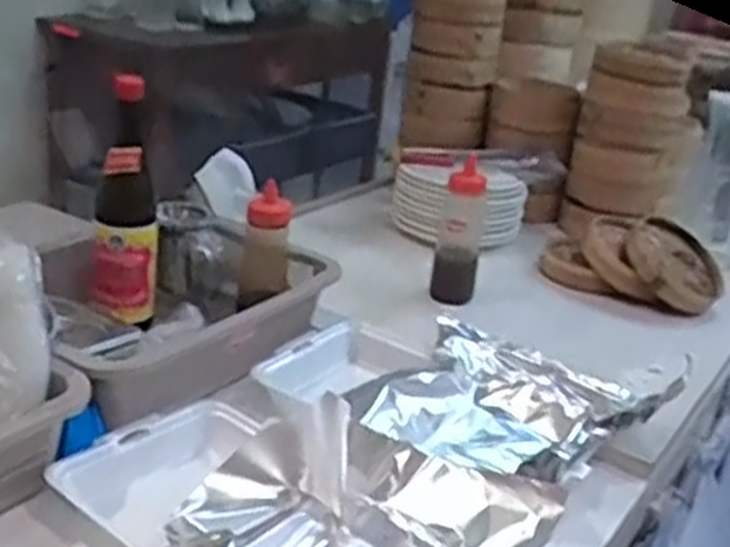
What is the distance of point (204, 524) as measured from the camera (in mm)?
729

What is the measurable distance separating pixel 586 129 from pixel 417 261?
0.385m

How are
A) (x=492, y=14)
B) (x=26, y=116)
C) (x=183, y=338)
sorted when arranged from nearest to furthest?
(x=183, y=338)
(x=492, y=14)
(x=26, y=116)

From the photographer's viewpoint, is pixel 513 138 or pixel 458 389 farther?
pixel 513 138

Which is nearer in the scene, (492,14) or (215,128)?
(492,14)

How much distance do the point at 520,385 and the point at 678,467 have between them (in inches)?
8.95

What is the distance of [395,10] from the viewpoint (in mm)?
2887

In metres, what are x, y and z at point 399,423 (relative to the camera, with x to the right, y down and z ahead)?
(0.033, 0.145, 0.908)

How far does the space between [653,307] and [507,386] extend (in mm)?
378

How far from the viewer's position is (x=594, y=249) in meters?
1.304

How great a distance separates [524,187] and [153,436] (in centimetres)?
75.5

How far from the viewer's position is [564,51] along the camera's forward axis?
5.095 feet

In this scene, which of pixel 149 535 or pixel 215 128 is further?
pixel 215 128

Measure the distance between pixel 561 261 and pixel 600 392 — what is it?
0.387 meters

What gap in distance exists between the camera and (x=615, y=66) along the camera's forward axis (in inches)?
59.67

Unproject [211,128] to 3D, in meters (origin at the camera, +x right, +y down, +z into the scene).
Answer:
(-0.310, -0.292, 1.894)

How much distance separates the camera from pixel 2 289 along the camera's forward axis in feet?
2.422

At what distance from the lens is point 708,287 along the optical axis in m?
1.263

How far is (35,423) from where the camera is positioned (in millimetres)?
755

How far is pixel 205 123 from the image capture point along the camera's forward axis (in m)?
1.871

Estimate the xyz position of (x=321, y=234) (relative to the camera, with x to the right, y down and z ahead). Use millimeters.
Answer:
(-70, -62, 1493)

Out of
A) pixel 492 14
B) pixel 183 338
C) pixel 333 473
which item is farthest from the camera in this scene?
pixel 492 14

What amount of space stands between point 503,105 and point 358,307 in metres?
0.414
